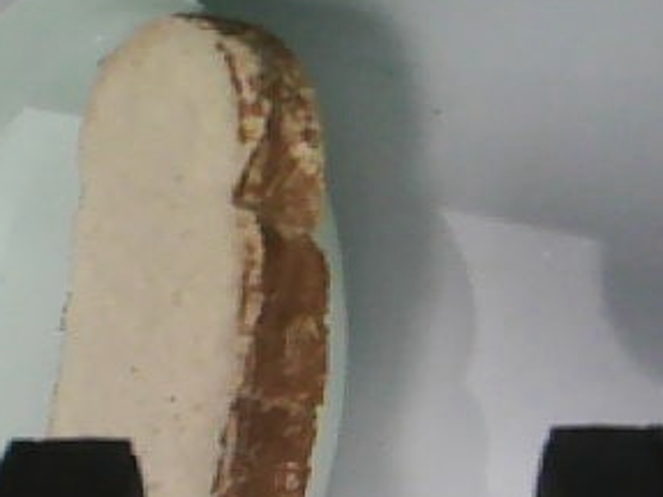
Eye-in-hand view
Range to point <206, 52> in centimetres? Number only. 21.3
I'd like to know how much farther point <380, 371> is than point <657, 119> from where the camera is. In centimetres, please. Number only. 3.6
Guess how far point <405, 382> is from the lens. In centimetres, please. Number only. 23.4
